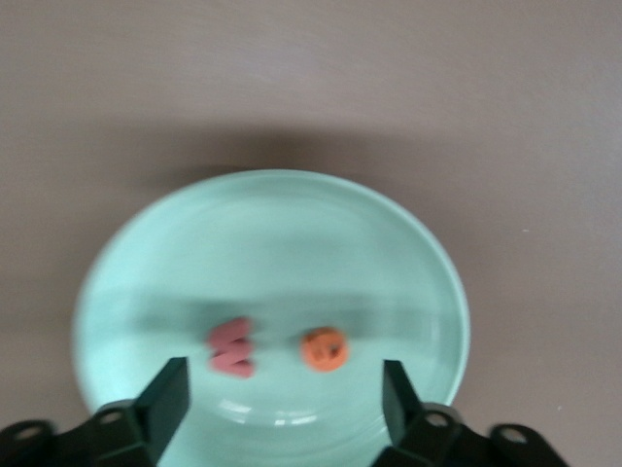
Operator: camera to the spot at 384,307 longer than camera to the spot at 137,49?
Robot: yes
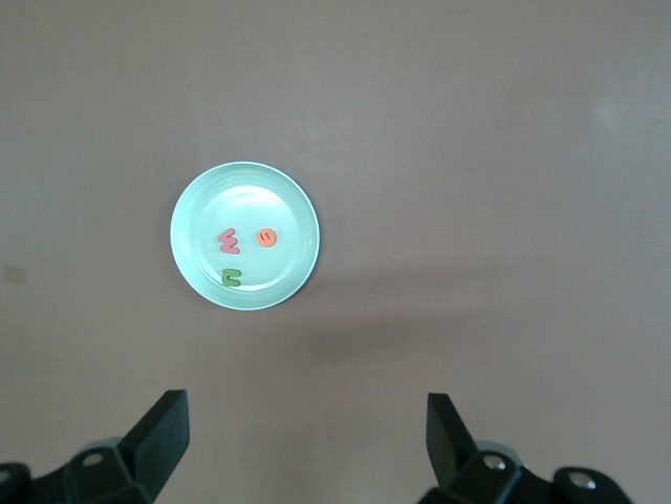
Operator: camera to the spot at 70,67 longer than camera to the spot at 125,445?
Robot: yes
